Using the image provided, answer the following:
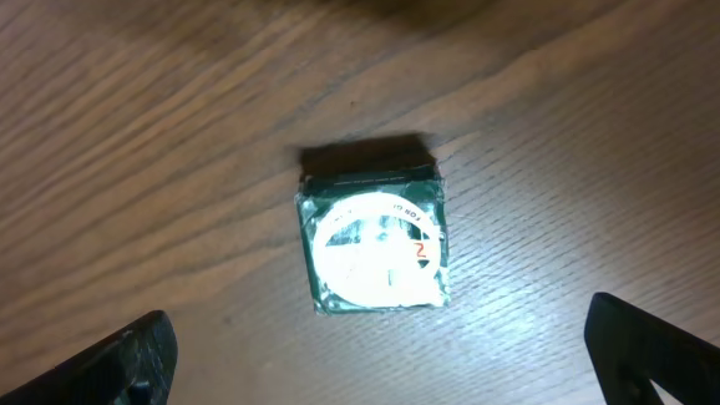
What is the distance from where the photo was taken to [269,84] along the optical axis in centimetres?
18.1

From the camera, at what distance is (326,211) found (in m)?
0.171

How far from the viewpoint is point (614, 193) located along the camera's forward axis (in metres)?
0.189

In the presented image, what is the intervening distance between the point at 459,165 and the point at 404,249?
4.9 cm

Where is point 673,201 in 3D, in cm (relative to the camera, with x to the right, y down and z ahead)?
(15.1, -0.1, 18.9)

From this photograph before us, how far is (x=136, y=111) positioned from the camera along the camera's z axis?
18.7cm

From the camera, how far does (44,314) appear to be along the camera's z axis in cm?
22.6

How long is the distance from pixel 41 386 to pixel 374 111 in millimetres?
148

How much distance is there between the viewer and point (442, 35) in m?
0.171

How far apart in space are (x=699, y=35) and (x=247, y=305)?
0.807ft

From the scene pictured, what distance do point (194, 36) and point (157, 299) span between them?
0.137 m

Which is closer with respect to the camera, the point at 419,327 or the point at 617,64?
the point at 617,64

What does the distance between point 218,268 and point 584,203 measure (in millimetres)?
186

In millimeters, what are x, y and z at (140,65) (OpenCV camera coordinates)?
(-98, -61, 181)

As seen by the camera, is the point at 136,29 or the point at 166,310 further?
the point at 166,310

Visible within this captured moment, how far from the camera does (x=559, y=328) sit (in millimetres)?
214

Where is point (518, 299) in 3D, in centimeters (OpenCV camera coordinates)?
(8.3, 5.1, 20.9)

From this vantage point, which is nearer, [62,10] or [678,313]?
[62,10]

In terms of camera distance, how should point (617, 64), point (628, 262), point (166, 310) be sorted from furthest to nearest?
point (166, 310) → point (628, 262) → point (617, 64)

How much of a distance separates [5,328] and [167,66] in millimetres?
178

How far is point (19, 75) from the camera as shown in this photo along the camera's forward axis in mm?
185

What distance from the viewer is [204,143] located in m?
0.191

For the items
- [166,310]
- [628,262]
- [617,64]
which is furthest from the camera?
[166,310]
